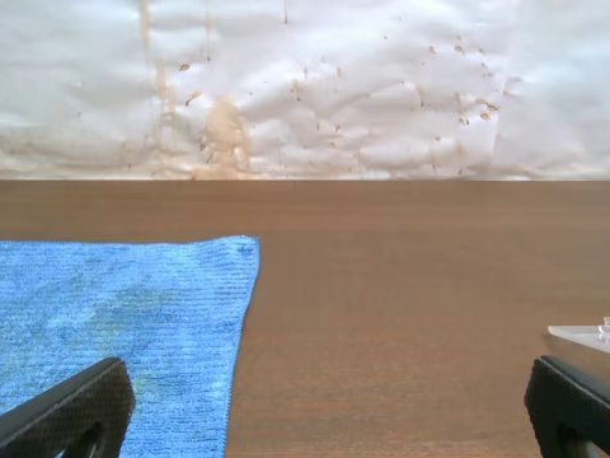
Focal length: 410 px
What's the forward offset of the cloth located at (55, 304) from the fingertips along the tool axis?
About 0.212 metres.
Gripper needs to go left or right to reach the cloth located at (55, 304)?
Pretty sure it's left.
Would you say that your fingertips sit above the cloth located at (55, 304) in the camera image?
No.
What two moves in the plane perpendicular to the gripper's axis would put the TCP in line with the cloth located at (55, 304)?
Move 0.251 metres left and 0.150 metres down.
